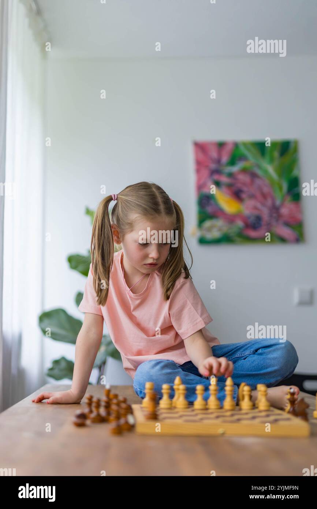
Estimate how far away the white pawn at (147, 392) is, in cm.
100.1
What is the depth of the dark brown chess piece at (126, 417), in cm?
88.7
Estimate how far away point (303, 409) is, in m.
1.002
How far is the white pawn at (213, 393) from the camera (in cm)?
104.9
